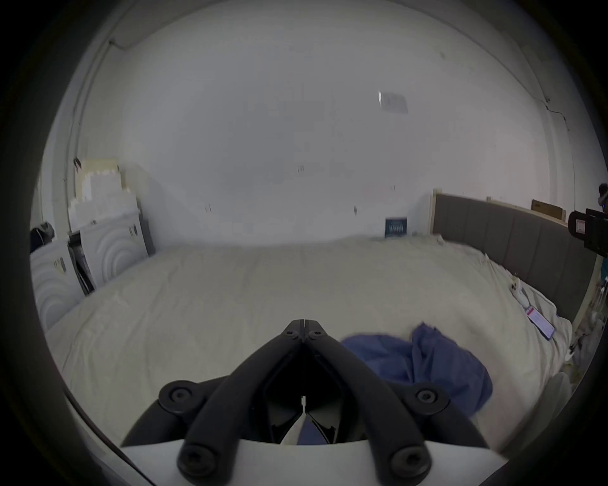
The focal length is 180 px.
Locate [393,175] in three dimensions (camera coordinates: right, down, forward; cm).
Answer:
(59.2, -45.5, 104.5)

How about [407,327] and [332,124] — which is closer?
[407,327]

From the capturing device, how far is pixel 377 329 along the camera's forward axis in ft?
1.276

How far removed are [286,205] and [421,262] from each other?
32.28 inches

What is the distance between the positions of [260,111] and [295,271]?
3.259ft

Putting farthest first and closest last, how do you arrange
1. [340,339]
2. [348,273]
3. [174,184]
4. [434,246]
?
[174,184], [434,246], [348,273], [340,339]

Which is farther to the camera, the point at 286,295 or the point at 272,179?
the point at 272,179

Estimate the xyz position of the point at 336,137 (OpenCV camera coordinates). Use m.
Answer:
(0.194, -0.652, 0.974)

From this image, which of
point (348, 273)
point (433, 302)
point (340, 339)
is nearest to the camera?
point (340, 339)

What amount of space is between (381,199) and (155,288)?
4.380ft

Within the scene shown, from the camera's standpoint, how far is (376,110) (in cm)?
90.8

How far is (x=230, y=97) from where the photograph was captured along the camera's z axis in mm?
861

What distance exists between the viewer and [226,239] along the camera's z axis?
115.6 centimetres

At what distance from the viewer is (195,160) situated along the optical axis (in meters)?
0.985

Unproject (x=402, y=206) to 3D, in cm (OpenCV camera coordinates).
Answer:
(68.0, -25.6, 111.2)

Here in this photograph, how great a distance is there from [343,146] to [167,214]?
4.365 feet

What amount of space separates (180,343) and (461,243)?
1289mm

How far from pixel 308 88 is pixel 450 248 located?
4.165 feet

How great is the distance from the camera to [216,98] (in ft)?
2.798

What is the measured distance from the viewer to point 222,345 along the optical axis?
0.355 meters

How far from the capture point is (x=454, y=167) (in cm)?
100.4

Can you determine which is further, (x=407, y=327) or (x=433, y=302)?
(x=433, y=302)

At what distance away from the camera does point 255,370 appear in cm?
6.0
